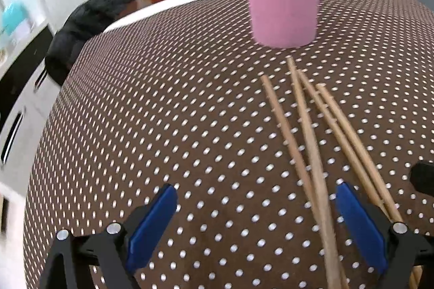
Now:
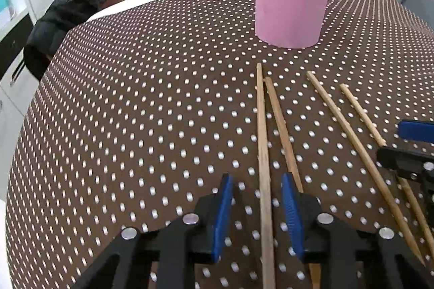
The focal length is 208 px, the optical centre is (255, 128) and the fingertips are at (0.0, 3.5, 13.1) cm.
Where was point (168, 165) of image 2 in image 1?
[171, 166]
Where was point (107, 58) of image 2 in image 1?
[119, 66]
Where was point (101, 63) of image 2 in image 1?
[115, 70]
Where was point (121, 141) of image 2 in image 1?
[132, 144]
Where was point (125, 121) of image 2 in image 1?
[136, 126]
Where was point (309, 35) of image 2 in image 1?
[303, 34]
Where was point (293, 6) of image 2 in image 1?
[282, 7]
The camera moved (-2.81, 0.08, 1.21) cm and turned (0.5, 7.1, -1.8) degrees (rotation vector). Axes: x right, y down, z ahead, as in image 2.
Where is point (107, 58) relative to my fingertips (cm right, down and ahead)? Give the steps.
In image 1: (119, 66)
Lens distortion: too large to triangulate
Depth ≈ 21.0 cm
Right of the camera ≈ -19.5 cm
Down from the camera ≈ -9.2 cm
From the fingertips = (right, down, depth) − fingertips = (-19.5, -9.2, 21.0) − (0.0, 3.5, 13.1) = (-19.5, -12.7, 7.9) cm
Between the fingers? no
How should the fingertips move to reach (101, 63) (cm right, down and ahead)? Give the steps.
In image 1: (115, 70)
Lens distortion: too large to triangulate
Depth ≈ 20.4 cm
Right of the camera ≈ -19.9 cm
Down from the camera ≈ -8.4 cm
From the fingertips = (right, down, depth) − fingertips = (-19.9, -8.4, 20.4) − (0.0, 3.5, 13.1) = (-19.9, -11.9, 7.3) cm
Between the fingers? no
